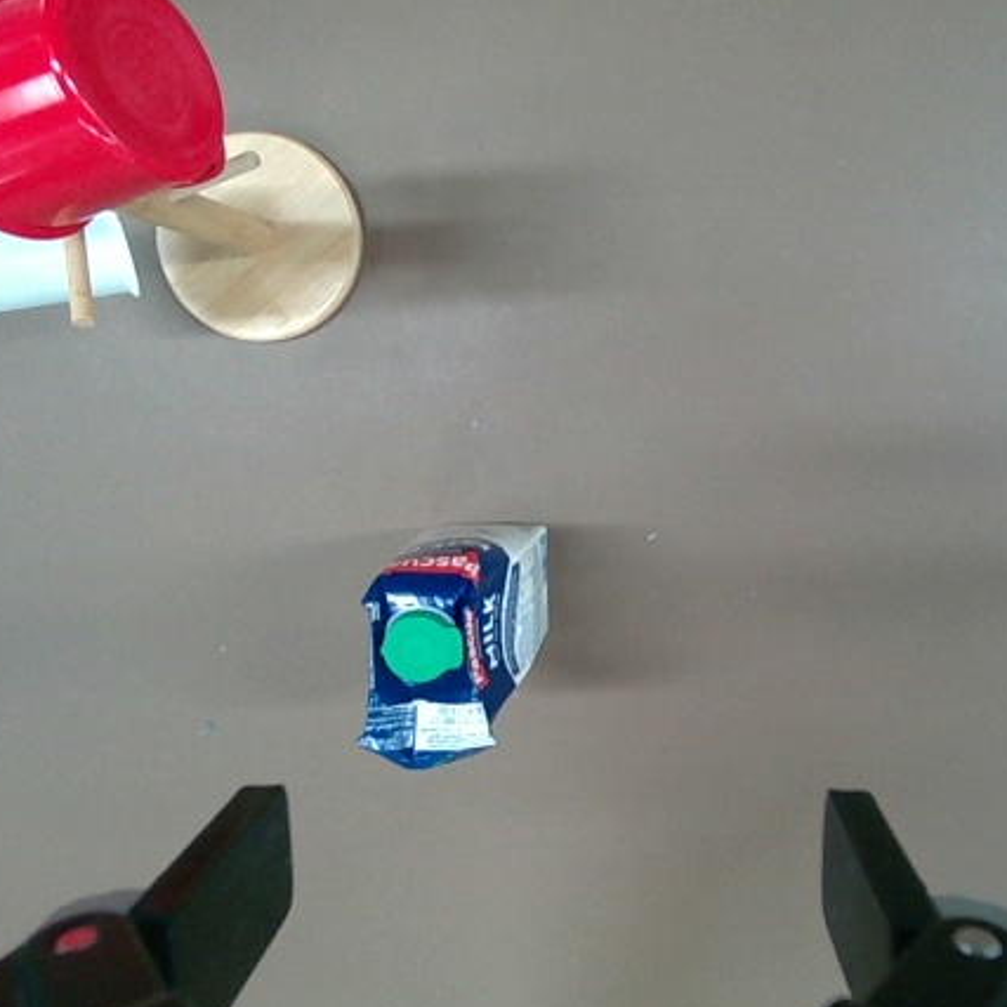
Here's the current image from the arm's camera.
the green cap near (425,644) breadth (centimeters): 3.5
